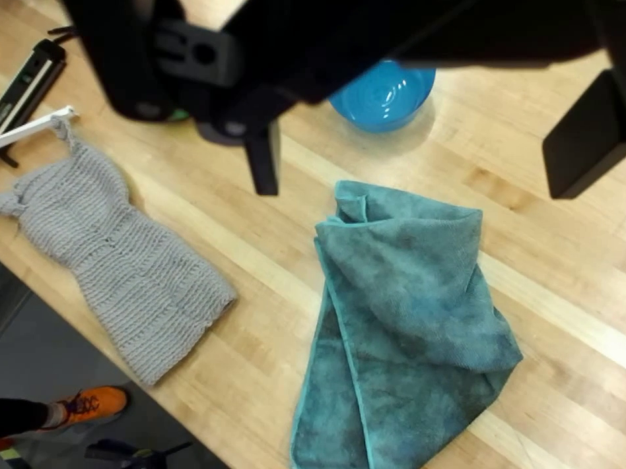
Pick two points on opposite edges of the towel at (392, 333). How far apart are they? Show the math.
Physical span: about 15.7 cm
Opposite edges: (316, 324), (518, 348)
Span in the image = sqrt((518 - 316)^2 + (348 - 324)^2) = 203 px
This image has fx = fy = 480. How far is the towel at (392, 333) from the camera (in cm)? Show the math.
Depth = focal length * physical span / span in the image = 480 * 15.7 / 203 = 37.1 cm
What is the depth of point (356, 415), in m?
0.391
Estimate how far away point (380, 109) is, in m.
0.425
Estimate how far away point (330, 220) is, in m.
0.419
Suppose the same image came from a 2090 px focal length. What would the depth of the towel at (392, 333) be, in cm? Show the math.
Depth = focal length * physical span / span in the image = 2090 * 15.7 / 203 = 161.6 cm
